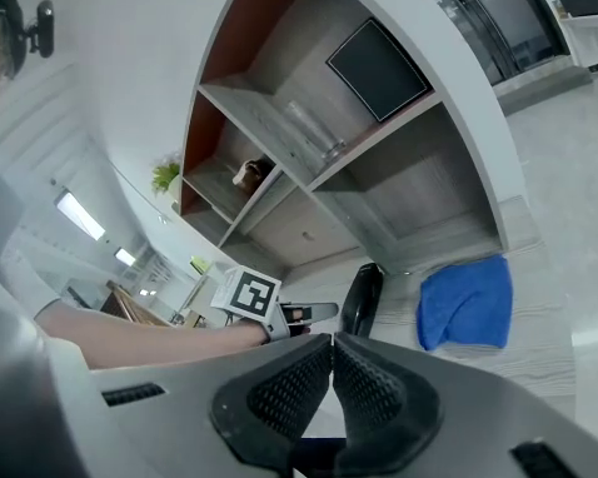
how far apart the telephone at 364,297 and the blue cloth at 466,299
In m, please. 0.190 meters
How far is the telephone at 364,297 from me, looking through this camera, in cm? 35.0 centimeters
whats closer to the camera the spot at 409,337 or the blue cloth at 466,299 the blue cloth at 466,299
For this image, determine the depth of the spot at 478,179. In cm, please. 26.1 centimeters
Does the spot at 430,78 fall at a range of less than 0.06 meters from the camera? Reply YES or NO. NO
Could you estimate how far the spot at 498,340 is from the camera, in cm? 13.8 centimeters
